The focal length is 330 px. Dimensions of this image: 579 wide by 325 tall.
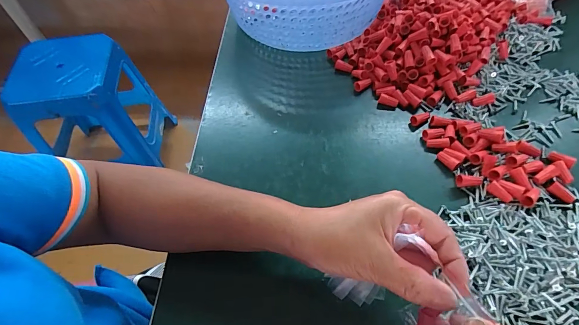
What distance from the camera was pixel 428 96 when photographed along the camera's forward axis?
38.5 centimetres

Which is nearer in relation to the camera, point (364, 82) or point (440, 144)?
point (440, 144)

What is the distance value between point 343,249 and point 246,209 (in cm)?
7.7

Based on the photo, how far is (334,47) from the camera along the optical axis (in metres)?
0.45

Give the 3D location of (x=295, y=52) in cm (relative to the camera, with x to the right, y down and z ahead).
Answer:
(0.9, -15.2, 45.6)

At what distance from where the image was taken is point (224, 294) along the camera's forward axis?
280 millimetres

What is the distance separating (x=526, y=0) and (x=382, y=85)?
272 millimetres

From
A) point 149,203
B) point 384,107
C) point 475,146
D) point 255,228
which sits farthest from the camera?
point 384,107

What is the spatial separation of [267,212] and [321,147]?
5.69 inches

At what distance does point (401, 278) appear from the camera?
0.19 meters

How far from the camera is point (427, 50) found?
15.23 inches

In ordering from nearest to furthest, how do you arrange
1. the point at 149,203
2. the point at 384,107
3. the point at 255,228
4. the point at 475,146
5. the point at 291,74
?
the point at 255,228
the point at 149,203
the point at 475,146
the point at 384,107
the point at 291,74

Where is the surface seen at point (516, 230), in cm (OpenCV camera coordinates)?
(19.8, 6.0, 28.8)

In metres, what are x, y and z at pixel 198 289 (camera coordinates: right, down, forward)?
(-0.078, 0.108, 0.281)

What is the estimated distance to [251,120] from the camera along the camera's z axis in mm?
393

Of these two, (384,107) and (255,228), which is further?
(384,107)

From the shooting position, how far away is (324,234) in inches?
8.41

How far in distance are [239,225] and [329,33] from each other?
0.29 metres

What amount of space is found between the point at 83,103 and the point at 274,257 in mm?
923

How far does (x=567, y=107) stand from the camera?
14.64 inches

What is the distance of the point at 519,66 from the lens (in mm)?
411

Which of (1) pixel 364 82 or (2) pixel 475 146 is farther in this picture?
(1) pixel 364 82

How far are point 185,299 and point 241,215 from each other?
0.325 ft
